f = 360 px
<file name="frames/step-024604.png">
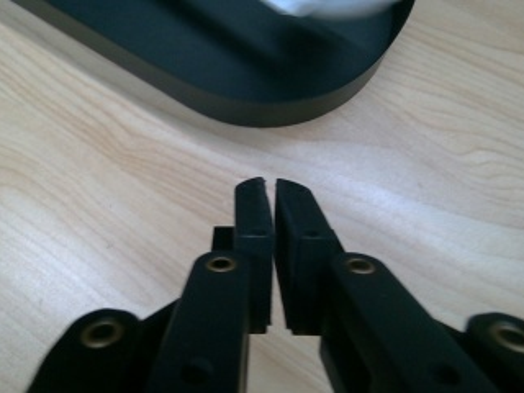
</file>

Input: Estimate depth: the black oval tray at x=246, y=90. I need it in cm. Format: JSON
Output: {"result_cm": 19.4}
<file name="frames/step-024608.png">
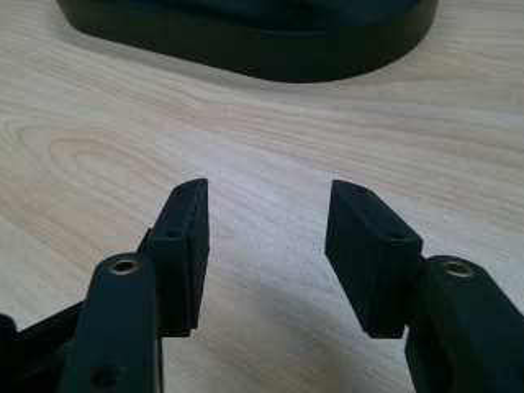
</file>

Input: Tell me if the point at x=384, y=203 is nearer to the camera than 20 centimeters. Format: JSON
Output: {"result": true}
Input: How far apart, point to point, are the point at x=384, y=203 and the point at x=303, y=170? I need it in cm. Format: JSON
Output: {"result_cm": 7.8}
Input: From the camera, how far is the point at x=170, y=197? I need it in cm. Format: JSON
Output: {"result_cm": 9.1}
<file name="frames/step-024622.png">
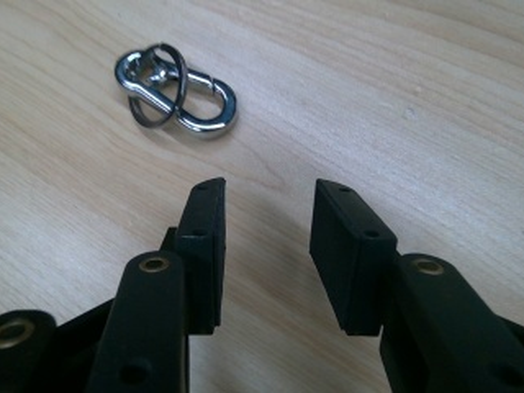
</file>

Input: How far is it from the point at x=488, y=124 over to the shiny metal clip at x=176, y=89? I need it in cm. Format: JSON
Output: {"result_cm": 11.5}
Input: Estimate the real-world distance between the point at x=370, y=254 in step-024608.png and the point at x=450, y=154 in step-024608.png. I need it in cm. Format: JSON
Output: {"result_cm": 10.8}
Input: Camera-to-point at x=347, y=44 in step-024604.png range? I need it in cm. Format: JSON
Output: {"result_cm": 20.2}
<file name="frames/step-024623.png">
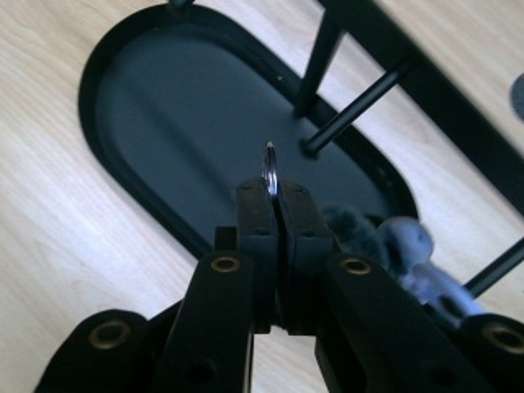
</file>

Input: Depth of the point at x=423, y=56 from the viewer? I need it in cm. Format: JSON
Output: {"result_cm": 10.8}
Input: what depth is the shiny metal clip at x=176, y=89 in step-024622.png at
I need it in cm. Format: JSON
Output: {"result_cm": 13.4}
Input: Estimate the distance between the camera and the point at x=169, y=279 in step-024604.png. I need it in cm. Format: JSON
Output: {"result_cm": 17.3}
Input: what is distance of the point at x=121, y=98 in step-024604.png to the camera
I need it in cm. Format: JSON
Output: {"result_cm": 19.2}
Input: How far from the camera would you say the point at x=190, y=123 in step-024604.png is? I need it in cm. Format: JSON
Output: {"result_cm": 19.1}
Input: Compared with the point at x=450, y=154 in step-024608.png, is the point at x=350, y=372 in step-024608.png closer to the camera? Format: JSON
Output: {"result": true}
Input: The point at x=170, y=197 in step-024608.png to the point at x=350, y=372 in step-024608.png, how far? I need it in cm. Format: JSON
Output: {"result_cm": 8.1}
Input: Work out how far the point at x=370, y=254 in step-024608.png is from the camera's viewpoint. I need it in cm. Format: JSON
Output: {"result_cm": 7.7}
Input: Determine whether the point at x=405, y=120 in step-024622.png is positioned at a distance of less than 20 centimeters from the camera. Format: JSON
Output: {"result": true}
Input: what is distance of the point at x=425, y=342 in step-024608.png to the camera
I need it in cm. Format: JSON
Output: {"result_cm": 6.9}
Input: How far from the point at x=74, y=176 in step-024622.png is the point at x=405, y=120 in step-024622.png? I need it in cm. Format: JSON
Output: {"result_cm": 12.3}
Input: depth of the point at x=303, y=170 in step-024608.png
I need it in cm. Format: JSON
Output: {"result_cm": 16.5}
